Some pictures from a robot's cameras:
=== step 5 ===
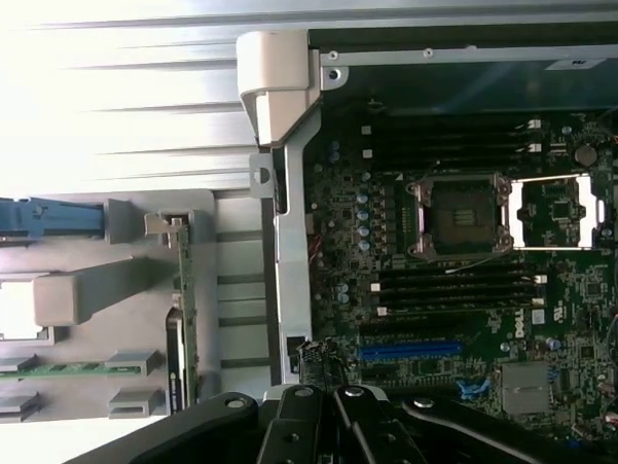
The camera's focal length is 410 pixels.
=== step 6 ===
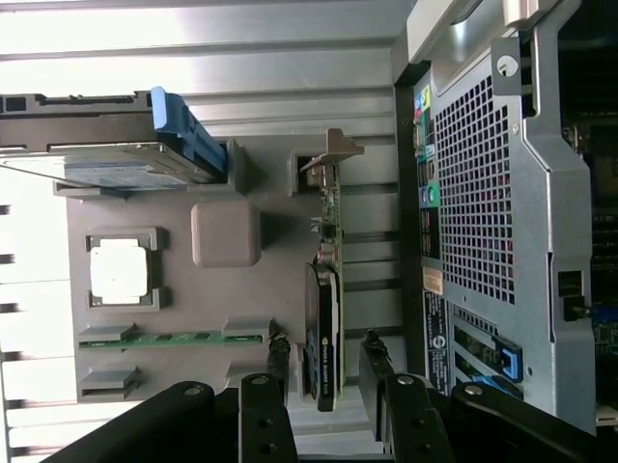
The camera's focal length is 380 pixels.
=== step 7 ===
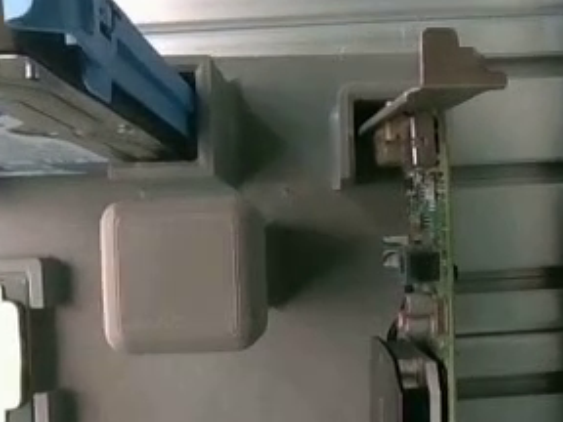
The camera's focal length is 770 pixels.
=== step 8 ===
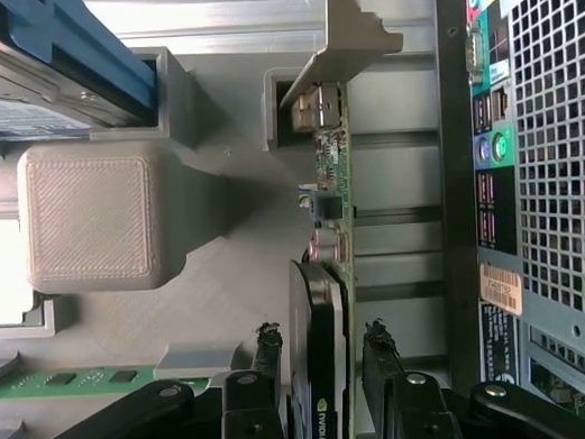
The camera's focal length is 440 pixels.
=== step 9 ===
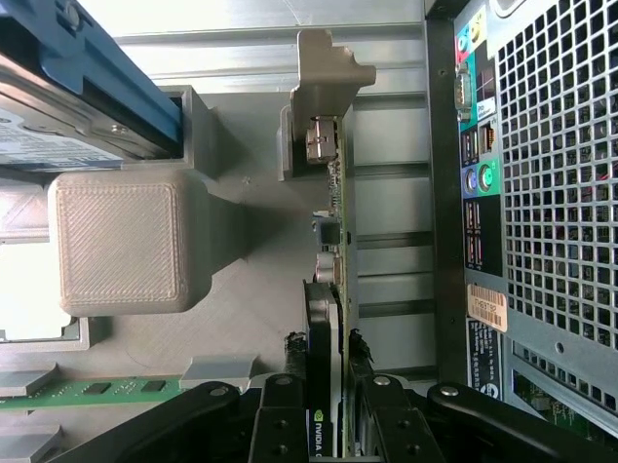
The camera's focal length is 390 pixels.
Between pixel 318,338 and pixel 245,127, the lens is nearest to pixel 318,338.
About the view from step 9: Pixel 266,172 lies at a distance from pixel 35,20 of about 14.5 cm.
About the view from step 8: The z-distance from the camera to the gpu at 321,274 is 15.7 cm.
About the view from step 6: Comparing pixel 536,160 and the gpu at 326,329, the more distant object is the gpu at 326,329.
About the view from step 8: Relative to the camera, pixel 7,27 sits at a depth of 9.1 cm.
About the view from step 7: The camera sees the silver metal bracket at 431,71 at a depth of 16.2 cm.
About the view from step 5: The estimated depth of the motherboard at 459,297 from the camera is 36.4 cm.
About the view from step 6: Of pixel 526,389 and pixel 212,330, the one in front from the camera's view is pixel 526,389.
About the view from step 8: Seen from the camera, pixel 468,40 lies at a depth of 20.1 cm.
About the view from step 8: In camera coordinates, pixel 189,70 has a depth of 22.2 cm.
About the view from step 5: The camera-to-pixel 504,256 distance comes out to 36.8 cm.
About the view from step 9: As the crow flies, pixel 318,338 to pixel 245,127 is 13.3 cm.
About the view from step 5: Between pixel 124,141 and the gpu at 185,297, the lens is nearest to the gpu at 185,297.
